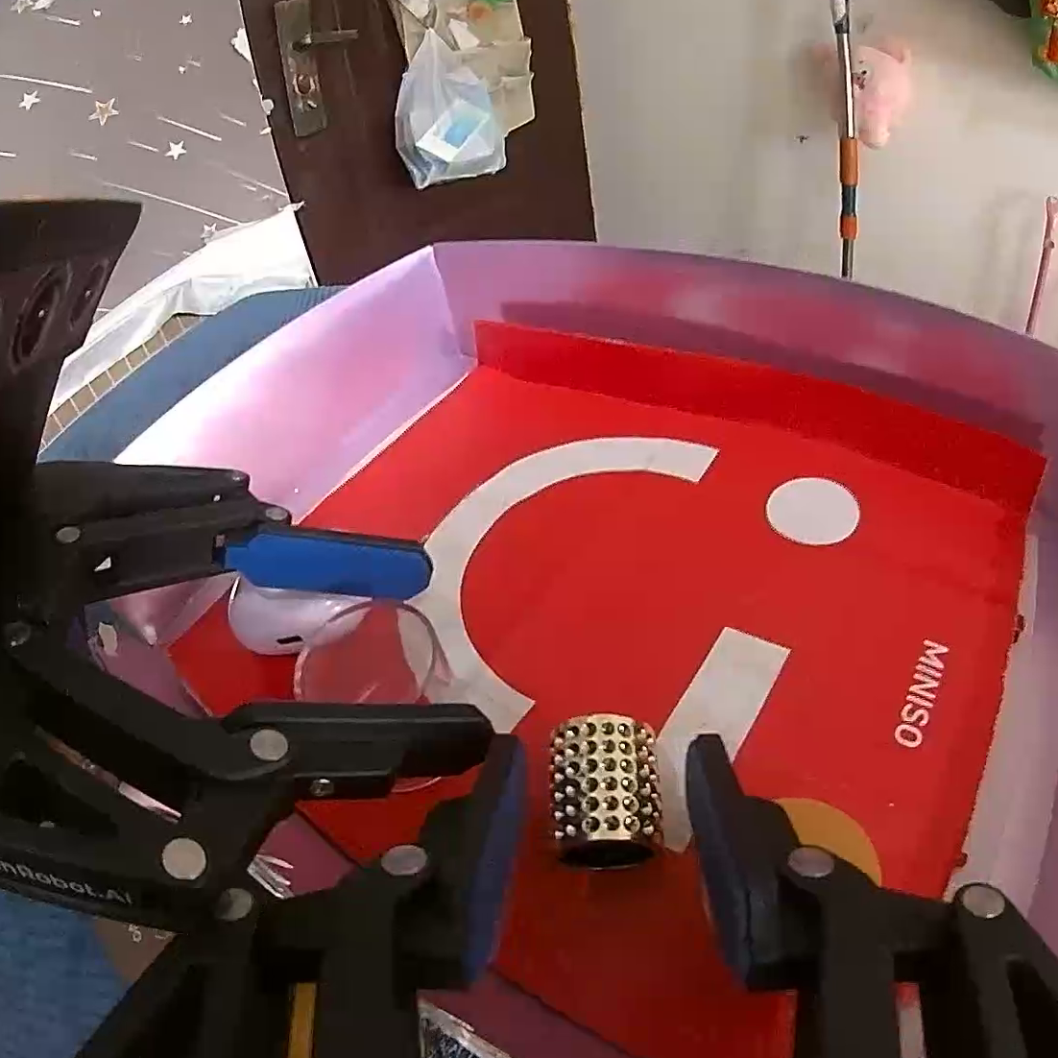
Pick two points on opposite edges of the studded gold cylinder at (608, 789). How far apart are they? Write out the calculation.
Physical size: about 2.3 cm
Opposite edges: (550, 792), (658, 787)
Size in pixels = sqrt((658 - 550)^2 + (792 - 787)^2) = 108 px
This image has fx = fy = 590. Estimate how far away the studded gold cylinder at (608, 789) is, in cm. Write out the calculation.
Depth = focal length * physical size / size in pixels = 590 * 2.3 / 108 = 12.6 cm
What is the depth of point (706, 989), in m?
0.105
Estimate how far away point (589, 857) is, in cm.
12.1
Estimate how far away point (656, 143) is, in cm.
103.0
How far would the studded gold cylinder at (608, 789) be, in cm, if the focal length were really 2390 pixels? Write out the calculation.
Depth = focal length * physical size / size in pixels = 2390 * 2.3 / 108 = 50.9 cm
